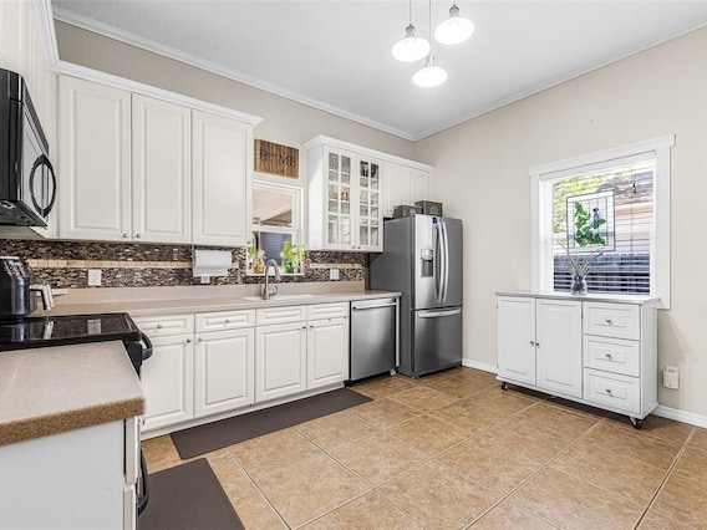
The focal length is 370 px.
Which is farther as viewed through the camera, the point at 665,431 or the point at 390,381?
the point at 390,381

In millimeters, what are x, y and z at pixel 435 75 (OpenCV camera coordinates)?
(512, -1182, 2303)

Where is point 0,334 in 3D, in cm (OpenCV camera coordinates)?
(-132, 26, 146)

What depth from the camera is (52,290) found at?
264 cm

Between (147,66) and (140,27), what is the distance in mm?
283

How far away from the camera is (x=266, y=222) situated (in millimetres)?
3742

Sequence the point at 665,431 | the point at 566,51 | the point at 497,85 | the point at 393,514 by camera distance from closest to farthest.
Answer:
1. the point at 393,514
2. the point at 665,431
3. the point at 566,51
4. the point at 497,85

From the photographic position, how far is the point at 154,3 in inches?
104

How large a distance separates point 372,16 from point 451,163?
7.23ft

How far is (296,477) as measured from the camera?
2.11 m

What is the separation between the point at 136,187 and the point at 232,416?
72.7 inches

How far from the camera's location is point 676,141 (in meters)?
2.75

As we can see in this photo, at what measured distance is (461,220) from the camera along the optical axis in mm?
4322

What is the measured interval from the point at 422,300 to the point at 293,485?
7.64ft

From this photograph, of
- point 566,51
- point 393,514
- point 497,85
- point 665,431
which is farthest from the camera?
point 497,85

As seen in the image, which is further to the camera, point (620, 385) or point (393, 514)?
point (620, 385)

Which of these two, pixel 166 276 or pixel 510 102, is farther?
pixel 510 102

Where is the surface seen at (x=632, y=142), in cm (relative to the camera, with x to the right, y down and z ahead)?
(232, -101, 299)

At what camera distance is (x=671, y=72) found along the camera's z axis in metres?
2.79

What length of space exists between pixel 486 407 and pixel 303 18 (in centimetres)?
334

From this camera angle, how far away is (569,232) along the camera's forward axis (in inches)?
137

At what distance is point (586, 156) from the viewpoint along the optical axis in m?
3.27

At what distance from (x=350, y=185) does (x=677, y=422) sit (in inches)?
137
